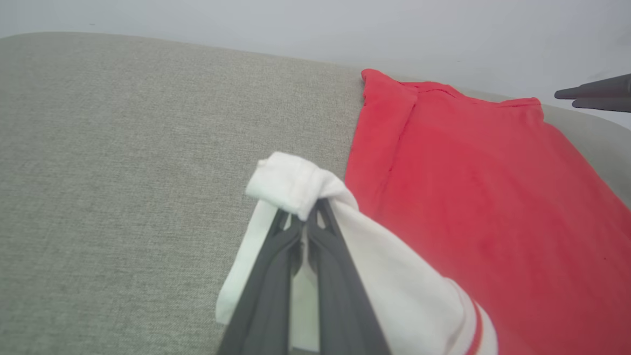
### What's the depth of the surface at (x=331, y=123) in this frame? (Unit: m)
0.272 m

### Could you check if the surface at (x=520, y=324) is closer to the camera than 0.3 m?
yes

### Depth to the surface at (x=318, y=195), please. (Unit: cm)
9.1 cm

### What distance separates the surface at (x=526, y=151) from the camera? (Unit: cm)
30.0 cm

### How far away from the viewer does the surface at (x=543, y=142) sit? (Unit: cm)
32.0 cm

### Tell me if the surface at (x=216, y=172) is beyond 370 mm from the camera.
no

